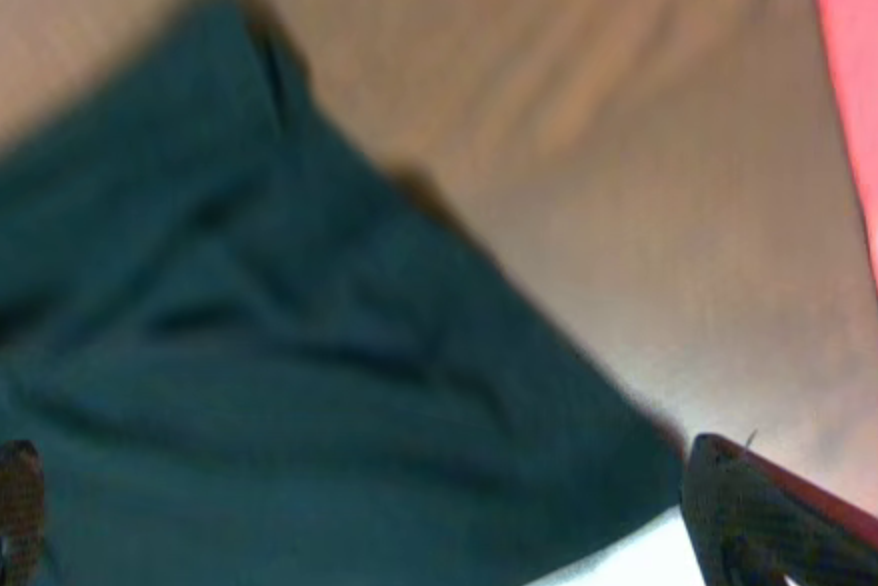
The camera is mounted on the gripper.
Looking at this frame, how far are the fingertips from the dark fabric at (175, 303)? Around 9.8 inches to the dark fabric at (175, 303).
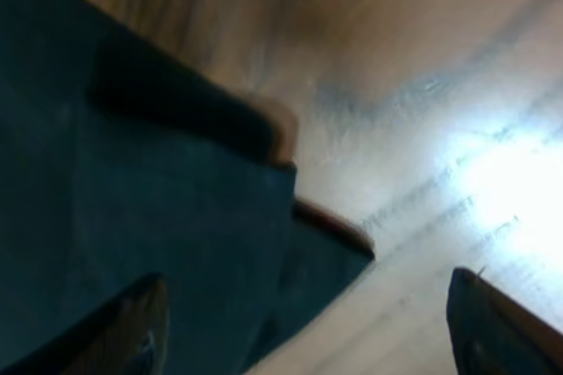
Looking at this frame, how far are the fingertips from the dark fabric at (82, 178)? Around 4.1 inches to the dark fabric at (82, 178).
